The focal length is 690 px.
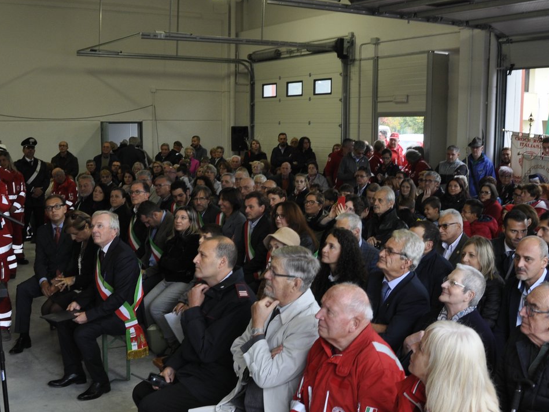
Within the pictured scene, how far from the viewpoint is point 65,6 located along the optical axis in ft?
54.4

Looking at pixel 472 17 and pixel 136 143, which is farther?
pixel 136 143

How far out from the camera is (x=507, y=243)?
512 centimetres

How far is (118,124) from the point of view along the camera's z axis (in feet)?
56.4

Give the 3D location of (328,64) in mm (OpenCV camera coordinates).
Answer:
(1189, -3078, 15199)

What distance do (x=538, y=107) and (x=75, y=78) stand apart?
35.7 ft

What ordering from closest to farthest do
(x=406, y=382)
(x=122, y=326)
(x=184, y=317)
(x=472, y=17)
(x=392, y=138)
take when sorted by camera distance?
1. (x=406, y=382)
2. (x=184, y=317)
3. (x=122, y=326)
4. (x=472, y=17)
5. (x=392, y=138)

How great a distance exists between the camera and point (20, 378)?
531 centimetres

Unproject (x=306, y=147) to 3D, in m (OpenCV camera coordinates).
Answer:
(0.66, -1.22, 14.41)

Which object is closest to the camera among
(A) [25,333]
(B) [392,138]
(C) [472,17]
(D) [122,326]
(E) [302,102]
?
(D) [122,326]

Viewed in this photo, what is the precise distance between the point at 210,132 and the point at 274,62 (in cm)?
284

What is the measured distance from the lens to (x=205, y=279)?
3.94 m

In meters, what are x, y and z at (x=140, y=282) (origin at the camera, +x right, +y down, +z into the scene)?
(-1.01, 0.57, 5.15)

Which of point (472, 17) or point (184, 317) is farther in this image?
point (472, 17)

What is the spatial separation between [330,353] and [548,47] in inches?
352

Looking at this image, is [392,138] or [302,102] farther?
[302,102]

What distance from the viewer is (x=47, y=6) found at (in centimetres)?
1636

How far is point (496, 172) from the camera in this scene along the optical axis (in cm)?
1111

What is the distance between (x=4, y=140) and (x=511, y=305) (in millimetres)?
14366

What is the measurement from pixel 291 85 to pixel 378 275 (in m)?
12.8

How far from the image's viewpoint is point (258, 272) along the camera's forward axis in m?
5.88

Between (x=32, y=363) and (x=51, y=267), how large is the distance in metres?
0.86

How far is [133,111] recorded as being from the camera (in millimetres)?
17651
